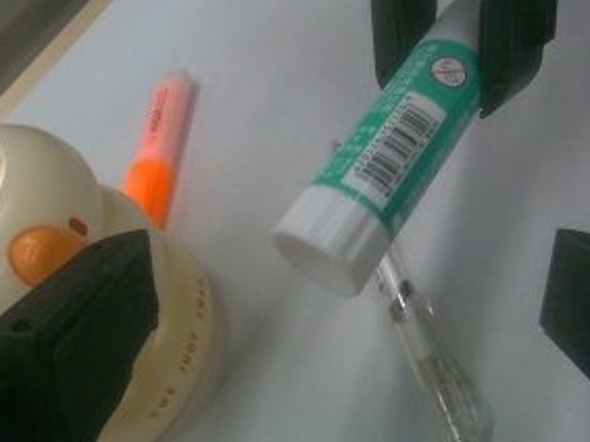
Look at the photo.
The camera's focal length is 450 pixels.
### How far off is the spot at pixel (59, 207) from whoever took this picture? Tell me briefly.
The range from the camera to the spot at pixel (59, 207) is 4.8 inches.

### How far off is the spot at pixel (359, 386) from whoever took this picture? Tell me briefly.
The range from the camera to the spot at pixel (359, 386) is 6.2 inches.

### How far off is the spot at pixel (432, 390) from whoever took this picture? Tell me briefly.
The range from the camera to the spot at pixel (432, 390) is 5.8 inches.

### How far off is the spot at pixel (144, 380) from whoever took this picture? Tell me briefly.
The range from the camera to the spot at pixel (144, 380) is 6.0 inches.

